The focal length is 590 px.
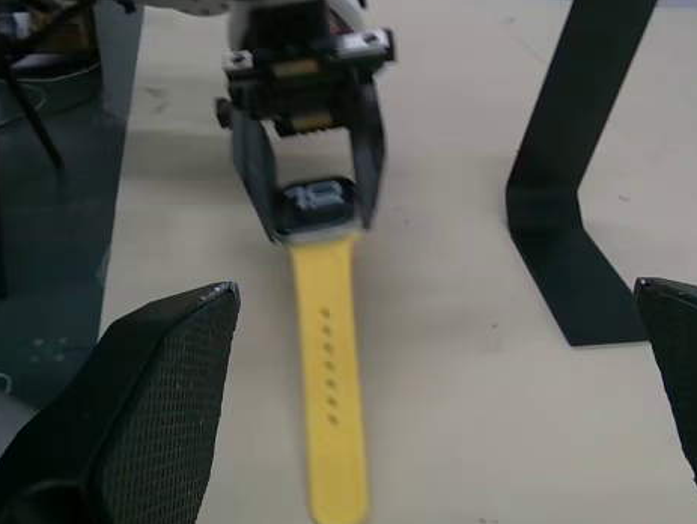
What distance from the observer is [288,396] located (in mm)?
253

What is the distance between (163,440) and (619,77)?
0.319m

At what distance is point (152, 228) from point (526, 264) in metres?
0.210

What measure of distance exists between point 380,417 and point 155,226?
0.165 meters

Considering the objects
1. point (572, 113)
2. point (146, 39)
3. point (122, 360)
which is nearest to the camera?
point (122, 360)

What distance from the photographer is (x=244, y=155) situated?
0.844ft

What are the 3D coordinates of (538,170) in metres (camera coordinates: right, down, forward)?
(0.114, -0.054, 0.351)

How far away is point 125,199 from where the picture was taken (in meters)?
0.346

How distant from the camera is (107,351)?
0.238 feet

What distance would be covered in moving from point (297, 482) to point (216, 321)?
0.151 meters

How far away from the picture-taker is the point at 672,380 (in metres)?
0.089

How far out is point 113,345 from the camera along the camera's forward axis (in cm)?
7.4

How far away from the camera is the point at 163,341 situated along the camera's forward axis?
74 mm

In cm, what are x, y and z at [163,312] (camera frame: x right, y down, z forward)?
(-2.5, 0.7, 8.2)

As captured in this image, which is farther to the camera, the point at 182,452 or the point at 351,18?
the point at 351,18

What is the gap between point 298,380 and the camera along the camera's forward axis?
10.24 inches

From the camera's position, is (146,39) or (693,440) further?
(146,39)

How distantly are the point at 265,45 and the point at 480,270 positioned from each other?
0.168 m

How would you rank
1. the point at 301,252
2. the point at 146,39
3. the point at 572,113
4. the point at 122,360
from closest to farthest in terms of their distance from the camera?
the point at 122,360
the point at 301,252
the point at 572,113
the point at 146,39

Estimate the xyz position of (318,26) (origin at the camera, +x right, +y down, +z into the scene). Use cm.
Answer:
(-1.2, -9.8, 24.6)

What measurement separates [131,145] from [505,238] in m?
0.245

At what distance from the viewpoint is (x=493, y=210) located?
382 millimetres
